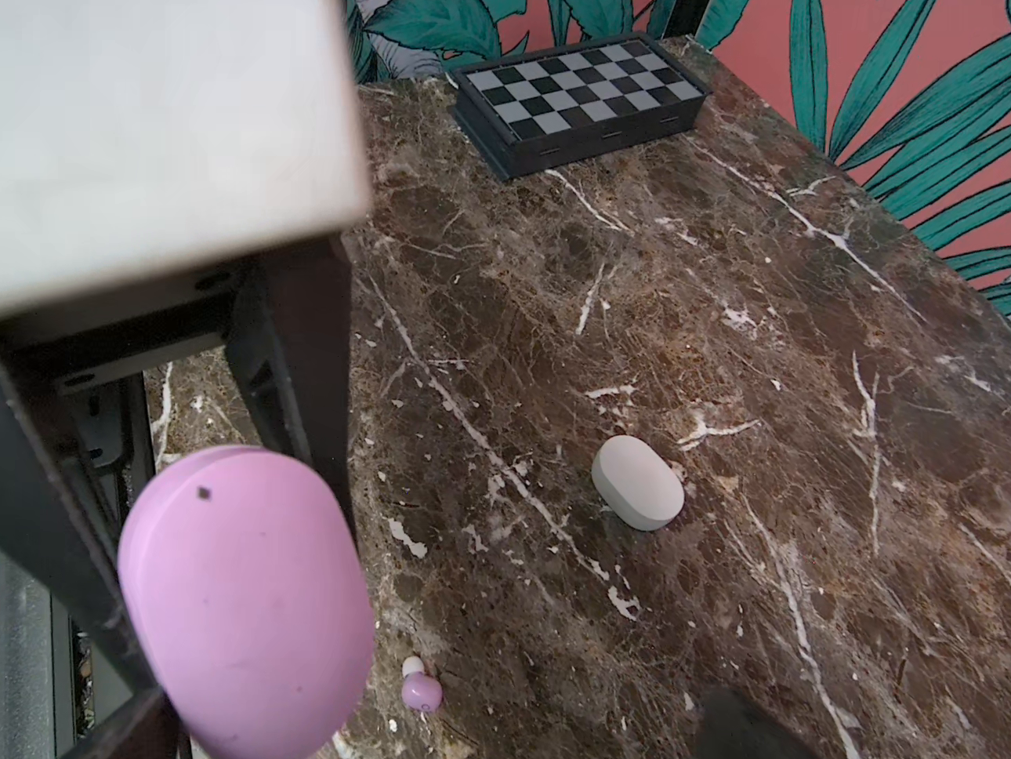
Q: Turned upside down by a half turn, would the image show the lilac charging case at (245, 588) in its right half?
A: yes
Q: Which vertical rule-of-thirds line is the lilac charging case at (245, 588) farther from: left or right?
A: right
